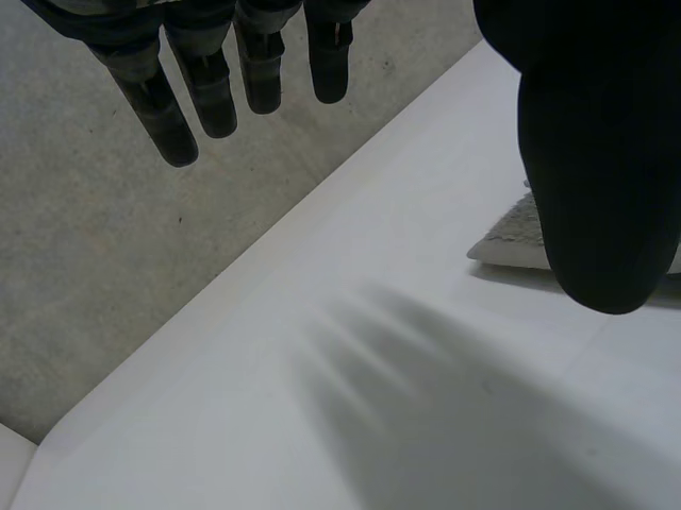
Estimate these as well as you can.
[request] Is the spot at (346,267) nearer the camera than the spot at (106,143), or is it the reverse? Answer in JSON.
[reply] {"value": "spot at (346,267)"}
[request] Is the spot at (71,487) nearer the camera than the spot at (62,254), or is it the reverse? Answer in JSON.
[reply] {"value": "spot at (71,487)"}
[request] Is the spot at (519,429) nearer the camera than the spot at (113,384), or is it the reverse? Answer in JSON.
[reply] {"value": "spot at (519,429)"}
